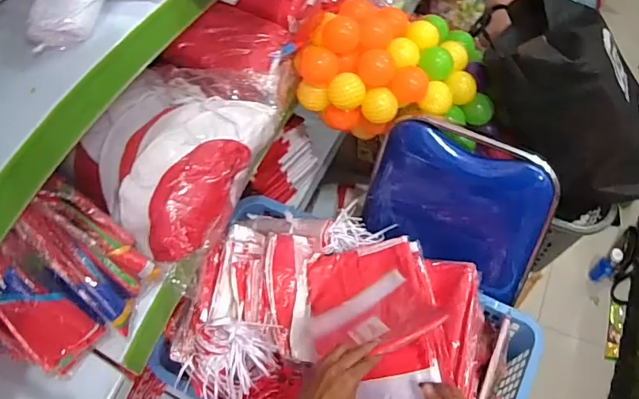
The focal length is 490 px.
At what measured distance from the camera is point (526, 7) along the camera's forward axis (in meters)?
0.87

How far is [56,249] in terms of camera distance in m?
0.55

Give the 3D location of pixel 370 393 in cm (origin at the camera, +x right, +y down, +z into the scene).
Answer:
(7.2, 29.7, 70.3)

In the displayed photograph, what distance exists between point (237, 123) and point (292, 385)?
1.259ft

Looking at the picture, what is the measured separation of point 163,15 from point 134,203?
26.4 centimetres

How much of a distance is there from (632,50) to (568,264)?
4.838 feet

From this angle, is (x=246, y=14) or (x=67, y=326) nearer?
(x=67, y=326)

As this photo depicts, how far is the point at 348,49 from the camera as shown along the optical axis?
75.2 cm

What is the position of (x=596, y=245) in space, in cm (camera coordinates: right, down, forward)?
(93.3, 15.7, 145.8)

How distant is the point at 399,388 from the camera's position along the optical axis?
0.69m

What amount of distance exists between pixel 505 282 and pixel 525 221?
13.4 centimetres

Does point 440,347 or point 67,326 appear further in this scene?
point 440,347

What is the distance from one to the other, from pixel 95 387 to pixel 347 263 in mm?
466

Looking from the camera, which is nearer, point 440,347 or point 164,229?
point 164,229

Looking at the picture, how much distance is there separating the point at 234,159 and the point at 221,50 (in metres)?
0.20

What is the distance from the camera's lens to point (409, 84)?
0.75 m

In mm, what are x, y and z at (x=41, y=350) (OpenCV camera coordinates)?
(-376, 196, 550)

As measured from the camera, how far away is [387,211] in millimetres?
924

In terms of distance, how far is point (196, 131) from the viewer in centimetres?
66.7

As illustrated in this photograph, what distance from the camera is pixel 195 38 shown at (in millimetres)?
734

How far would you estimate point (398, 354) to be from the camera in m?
0.74
